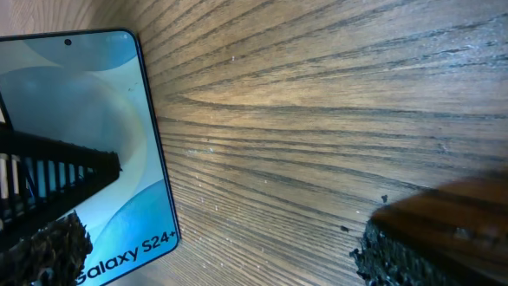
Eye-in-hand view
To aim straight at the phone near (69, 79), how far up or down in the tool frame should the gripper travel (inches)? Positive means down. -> -1.3
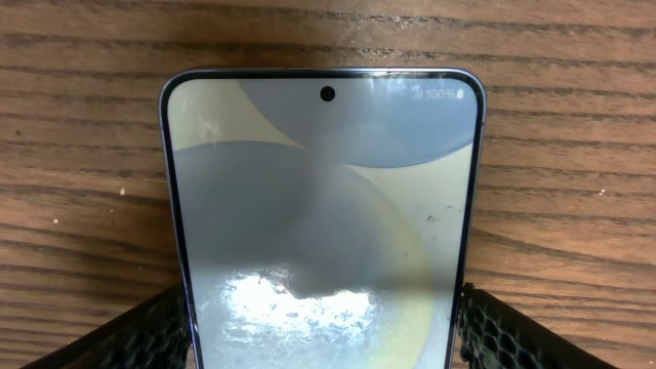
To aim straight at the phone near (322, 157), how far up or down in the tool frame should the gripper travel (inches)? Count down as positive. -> -1.6
